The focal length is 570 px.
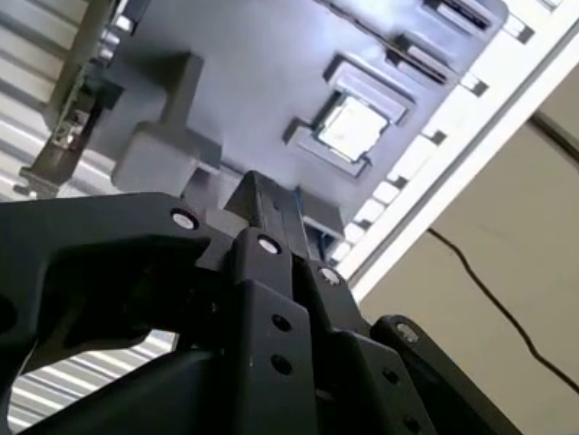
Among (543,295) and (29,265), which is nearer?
(29,265)

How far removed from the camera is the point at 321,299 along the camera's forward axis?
0.371 feet

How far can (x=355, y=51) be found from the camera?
345mm

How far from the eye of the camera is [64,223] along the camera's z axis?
0.089 m

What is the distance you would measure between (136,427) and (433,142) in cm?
34.9

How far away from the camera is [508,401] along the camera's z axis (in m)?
1.710

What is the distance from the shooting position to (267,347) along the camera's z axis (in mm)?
84

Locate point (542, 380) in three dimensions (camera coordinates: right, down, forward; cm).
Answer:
(71.7, 46.5, 167.9)

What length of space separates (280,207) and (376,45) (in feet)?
0.743

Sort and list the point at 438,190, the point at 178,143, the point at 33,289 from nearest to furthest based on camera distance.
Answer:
the point at 33,289 < the point at 178,143 < the point at 438,190

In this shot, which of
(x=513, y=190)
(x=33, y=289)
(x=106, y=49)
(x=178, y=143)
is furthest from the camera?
(x=513, y=190)

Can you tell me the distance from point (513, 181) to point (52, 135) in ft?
4.017

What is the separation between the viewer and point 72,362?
47.1 centimetres

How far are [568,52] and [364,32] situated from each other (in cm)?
12.9

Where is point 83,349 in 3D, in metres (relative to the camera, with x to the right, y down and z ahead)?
(-0.035, 0.023, 0.095)

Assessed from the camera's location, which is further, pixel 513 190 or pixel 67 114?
pixel 513 190

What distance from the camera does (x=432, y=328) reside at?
1539 millimetres

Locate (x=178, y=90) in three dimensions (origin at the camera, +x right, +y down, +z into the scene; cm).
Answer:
(-5.6, -6.3, 28.1)

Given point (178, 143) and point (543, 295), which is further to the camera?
point (543, 295)

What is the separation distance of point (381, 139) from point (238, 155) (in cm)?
9.2

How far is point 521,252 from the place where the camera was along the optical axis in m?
1.442

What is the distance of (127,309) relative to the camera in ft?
0.337

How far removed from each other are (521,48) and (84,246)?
13.46 inches
